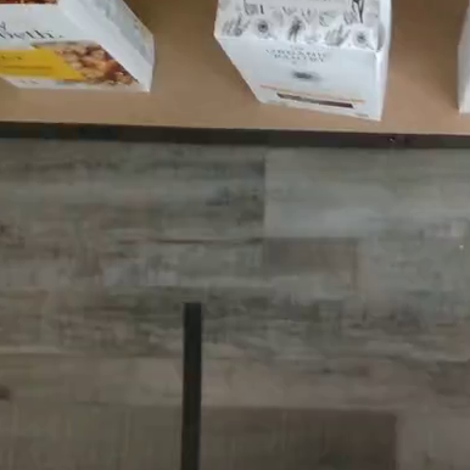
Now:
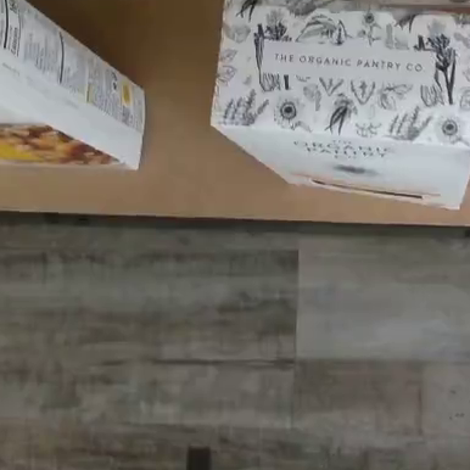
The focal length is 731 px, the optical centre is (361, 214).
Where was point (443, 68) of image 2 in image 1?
[357, 1]
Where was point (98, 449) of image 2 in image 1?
[115, 306]
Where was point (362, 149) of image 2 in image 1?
[309, 54]
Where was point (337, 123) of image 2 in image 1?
[293, 34]
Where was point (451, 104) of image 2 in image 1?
[361, 22]
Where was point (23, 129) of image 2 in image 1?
[83, 47]
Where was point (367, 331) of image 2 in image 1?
[316, 218]
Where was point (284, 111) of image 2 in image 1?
[260, 27]
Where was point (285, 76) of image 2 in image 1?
[261, 5]
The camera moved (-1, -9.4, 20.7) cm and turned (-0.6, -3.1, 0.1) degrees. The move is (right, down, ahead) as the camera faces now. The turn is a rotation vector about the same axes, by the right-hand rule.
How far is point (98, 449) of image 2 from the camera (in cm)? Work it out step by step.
Match in image 1: (115, 306)
Lens distortion: small
With the camera's turn undone = (115, 306) rotated by (0.6, 3.1, -0.1) degrees = (159, 297)
Shift in y = 297 − 449 = -152 px
Pixels from centre = 297 − 214 = 83 px
Depth = (focal length × move down − pixels from centre × move ahead) / shift = (731 × (-9.4) − 83 × 20.7) / (-152) = (-6871.4 − 1718.1) / (-152) = -8589.5 / (-152) = 56.5 cm
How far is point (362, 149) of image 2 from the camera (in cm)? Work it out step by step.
Match in image 1: (309, 54)
Lens distortion: small
With the camera's turn undone = (309, 54) rotated by (0.6, 3.1, -0.1) degrees = (348, 46)
Shift in y = 46 − 149 = -103 px
Pixels from centre = 46 − 214 = -168 px
Depth = (focal length × move down − pixels from centre × move ahead) / shift = (731 × (-9.4) − (-168) × 20.7) / (-103) = (-6871.4 − (-3477.6)) / (-103) = -3393.8 / (-103) = 32.9 cm
